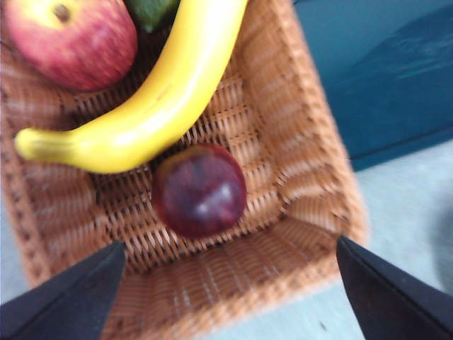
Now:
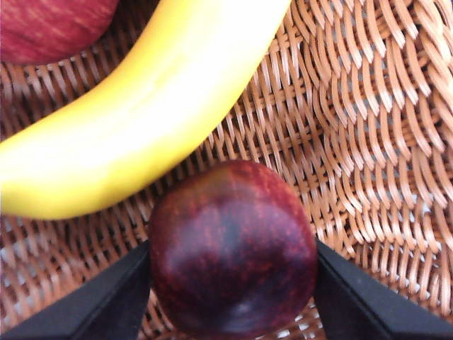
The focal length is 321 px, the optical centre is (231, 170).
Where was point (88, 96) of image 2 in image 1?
[120, 107]
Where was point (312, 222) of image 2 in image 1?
[255, 191]
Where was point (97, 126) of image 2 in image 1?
[127, 121]
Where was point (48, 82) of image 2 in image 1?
[89, 104]
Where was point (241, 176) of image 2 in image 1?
[204, 146]
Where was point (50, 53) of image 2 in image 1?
[99, 85]
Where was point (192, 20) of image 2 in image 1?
[177, 67]
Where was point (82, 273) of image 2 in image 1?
[106, 225]
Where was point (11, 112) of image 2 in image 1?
[67, 122]
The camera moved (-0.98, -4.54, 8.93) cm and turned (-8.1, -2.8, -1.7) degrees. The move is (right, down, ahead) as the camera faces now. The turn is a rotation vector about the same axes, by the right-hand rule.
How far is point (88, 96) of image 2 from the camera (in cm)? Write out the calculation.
Same point in image 1: (120, 107)
Lens distortion: small
Corrected for the turn = (120, 107) rotated by (8.1, 2.8, 1.7) degrees = (136, 56)
Parallax in x = 136 − 88 = 48 px
Pixels from centre = 136 − 231 = -95 px
Depth = (focal length × move right − pixels from centre × move ahead) ÷ parallax = (321 × (-0.98) − (-95) × 8.93) ÷ 48 = (-314.58 − (-848.35)) ÷ 48 = 533.77 ÷ 48 = 11.1 cm
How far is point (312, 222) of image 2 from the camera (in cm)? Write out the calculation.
Same point in image 1: (255, 191)
Lens distortion: small
Corrected for the turn = (255, 191) rotated by (8.1, 2.8, 1.7) degrees = (271, 146)
Parallax in y = 146 − 222 = -76 px
Pixels from centre = 146 − 170 = -24 px
Depth = (focal length × move down − pixels from centre × move ahead) ÷ parallax = (321 × (-4.54) − (-24) × 8.93) ÷ (-76) = (-1457.34 − (-214.32)) ÷ (-76) = -1243.02 ÷ (-76) = 16.4 cm
